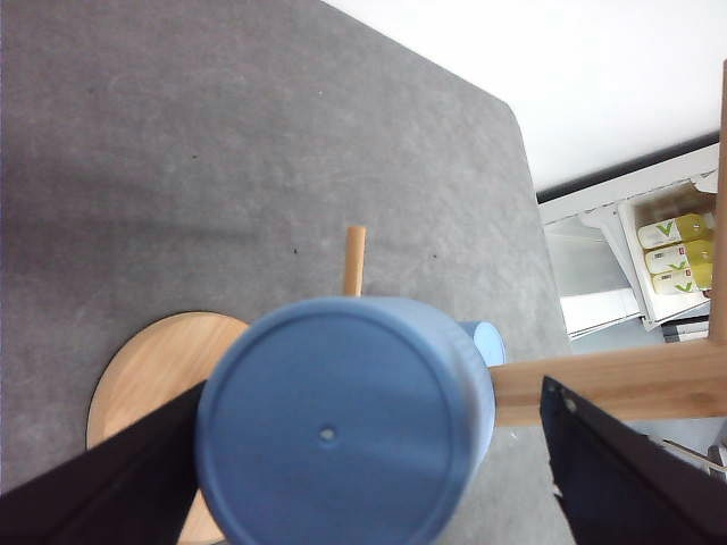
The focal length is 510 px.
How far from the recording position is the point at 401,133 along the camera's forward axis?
64.1cm

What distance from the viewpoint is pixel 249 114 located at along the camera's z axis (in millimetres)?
456

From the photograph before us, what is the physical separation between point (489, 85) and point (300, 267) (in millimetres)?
570

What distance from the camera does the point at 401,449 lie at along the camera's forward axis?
99mm

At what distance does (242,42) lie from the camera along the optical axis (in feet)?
1.538

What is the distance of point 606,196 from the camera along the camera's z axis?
4.994 ft

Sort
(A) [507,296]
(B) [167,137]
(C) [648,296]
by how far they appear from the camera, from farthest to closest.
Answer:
(C) [648,296] → (A) [507,296] → (B) [167,137]

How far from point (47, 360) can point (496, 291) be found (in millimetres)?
570

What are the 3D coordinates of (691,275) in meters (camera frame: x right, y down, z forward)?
(0.877, 0.010, 1.454)

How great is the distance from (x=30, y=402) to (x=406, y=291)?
14.44 inches

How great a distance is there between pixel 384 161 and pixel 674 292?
1235mm

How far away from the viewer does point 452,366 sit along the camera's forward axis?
0.102m

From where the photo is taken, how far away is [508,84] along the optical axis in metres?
0.882

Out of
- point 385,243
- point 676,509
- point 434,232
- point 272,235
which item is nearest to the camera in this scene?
point 676,509

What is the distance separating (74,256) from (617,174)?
156.7cm

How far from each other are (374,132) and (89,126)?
1.051ft

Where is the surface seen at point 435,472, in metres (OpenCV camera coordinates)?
(0.011, 0.038, 0.098)

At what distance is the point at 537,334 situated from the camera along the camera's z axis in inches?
31.78

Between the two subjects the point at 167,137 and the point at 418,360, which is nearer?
the point at 418,360

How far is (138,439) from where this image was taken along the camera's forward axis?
3.70 inches

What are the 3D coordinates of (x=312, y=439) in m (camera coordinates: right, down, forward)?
(-0.013, 0.033, 0.102)

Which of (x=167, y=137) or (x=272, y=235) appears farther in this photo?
(x=272, y=235)
